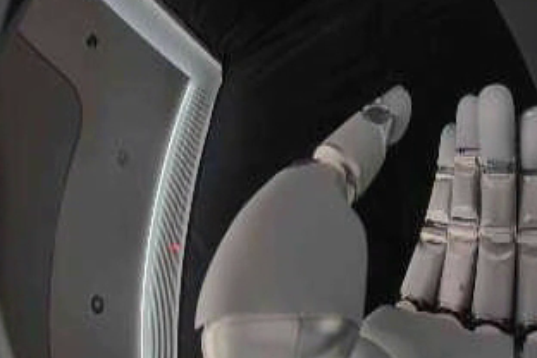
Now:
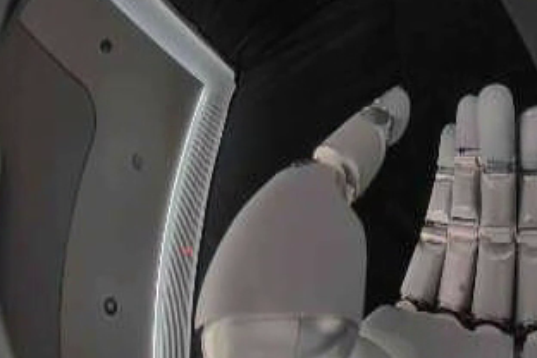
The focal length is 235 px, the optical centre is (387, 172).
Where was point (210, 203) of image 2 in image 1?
[197, 199]
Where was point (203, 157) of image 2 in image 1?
[190, 152]
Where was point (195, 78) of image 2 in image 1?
[181, 71]
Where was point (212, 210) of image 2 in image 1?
[198, 206]
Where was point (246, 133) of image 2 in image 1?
[232, 127]
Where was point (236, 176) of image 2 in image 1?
[222, 170]
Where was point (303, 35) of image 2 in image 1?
[290, 26]
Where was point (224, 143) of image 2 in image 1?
[211, 137]
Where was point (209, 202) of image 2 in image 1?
[195, 197]
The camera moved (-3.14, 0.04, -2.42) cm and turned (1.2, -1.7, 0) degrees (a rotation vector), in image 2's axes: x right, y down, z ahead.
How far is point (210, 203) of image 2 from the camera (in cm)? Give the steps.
In image 1: (197, 199)
Lens distortion: too large to triangulate
Estimated depth ≈ 116.9 cm
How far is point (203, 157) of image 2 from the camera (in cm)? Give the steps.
In image 1: (190, 152)
Lens distortion: too large to triangulate
Estimated depth ≈ 120.6 cm
